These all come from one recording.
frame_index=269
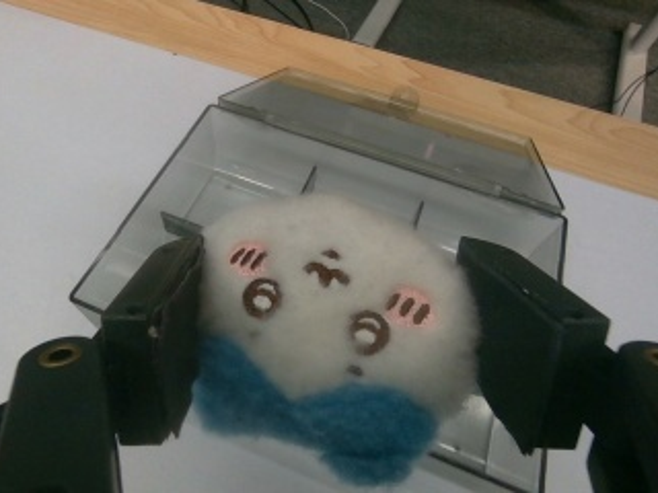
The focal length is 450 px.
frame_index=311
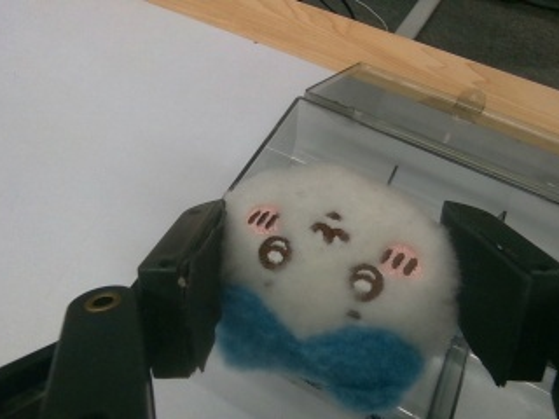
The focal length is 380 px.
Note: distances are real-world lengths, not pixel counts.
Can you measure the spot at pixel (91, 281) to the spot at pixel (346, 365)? 16.5 centimetres
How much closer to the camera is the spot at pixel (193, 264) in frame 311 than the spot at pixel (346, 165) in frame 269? 16.8 centimetres
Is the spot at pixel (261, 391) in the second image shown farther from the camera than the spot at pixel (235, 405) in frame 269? Yep
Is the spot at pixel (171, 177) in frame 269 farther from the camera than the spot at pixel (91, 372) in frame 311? Yep
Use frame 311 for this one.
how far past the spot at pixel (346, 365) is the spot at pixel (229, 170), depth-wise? 16.2 centimetres
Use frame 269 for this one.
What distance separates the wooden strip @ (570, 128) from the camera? 34.9 centimetres
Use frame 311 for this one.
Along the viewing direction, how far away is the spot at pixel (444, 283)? 7.5 centimetres
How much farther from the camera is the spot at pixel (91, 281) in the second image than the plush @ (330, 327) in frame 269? 12.3 centimetres
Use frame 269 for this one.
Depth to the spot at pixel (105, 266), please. 17.9 centimetres
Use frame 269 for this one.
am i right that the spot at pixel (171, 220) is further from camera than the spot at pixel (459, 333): Yep
